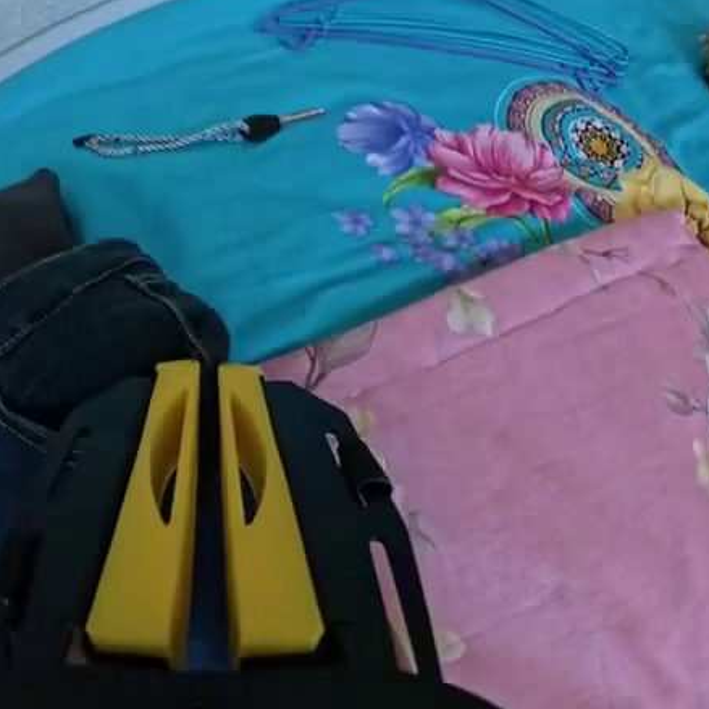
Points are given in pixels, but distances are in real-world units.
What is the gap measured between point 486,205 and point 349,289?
0.425 feet

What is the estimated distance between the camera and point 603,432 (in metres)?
0.260

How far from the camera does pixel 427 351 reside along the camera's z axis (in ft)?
0.904

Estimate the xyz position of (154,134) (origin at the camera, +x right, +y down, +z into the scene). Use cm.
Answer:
(-17.3, -20.6, 36.2)

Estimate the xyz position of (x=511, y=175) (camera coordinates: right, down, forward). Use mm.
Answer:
(132, -140, 352)

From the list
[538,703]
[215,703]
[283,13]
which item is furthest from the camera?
[283,13]

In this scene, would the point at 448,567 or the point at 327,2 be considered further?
the point at 327,2

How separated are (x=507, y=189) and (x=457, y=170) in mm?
42

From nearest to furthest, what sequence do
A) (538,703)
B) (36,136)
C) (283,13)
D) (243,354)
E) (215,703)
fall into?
(215,703), (538,703), (243,354), (36,136), (283,13)

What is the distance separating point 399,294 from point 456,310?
0.126 feet

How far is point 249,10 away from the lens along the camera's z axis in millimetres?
436

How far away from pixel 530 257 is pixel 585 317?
54mm

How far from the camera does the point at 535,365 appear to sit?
275 mm

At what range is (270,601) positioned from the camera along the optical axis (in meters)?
0.063

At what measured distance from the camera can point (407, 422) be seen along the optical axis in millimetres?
256

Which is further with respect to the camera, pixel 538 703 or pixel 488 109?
pixel 488 109

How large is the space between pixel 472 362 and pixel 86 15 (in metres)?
0.569

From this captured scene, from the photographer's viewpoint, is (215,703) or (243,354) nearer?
(215,703)

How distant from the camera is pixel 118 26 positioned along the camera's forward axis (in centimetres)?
41.6

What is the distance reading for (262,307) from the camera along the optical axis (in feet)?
0.971

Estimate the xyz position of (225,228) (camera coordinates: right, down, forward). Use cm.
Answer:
(-9.4, -9.5, 32.4)

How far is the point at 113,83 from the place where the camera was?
0.388m

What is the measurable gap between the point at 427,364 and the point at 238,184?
8.09 inches
